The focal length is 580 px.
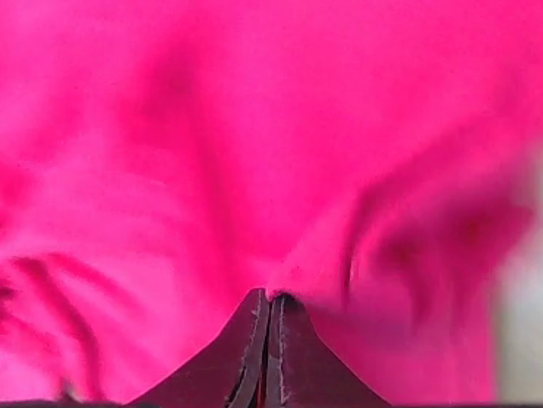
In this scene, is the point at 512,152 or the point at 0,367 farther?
the point at 0,367

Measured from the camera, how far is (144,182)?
9.90 inches

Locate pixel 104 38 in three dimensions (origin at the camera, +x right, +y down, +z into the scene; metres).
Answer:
(-0.068, -0.067, 0.239)

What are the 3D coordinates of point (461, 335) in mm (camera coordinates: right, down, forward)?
(73, 51, 218)

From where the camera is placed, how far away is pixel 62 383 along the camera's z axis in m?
0.323

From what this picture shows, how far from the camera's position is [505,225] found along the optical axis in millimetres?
200

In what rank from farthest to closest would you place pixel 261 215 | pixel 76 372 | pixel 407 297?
1. pixel 76 372
2. pixel 261 215
3. pixel 407 297

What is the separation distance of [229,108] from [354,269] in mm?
80

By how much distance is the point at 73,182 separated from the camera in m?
0.265

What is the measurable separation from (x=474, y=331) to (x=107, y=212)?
0.538 feet

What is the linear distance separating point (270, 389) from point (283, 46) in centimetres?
15.3

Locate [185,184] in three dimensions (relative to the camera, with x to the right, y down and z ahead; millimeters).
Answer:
(-36, -8, 247)

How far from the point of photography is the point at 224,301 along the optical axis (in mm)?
257

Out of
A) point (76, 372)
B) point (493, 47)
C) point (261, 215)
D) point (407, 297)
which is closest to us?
point (493, 47)

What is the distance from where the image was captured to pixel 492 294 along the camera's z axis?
0.692 ft

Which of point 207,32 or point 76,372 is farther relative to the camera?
point 76,372

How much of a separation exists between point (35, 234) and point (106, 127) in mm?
69

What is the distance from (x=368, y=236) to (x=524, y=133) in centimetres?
6.4

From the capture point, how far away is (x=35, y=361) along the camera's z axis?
32.2cm

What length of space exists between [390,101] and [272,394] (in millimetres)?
142

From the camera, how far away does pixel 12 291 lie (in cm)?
31.2

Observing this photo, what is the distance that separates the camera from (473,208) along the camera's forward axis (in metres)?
0.200
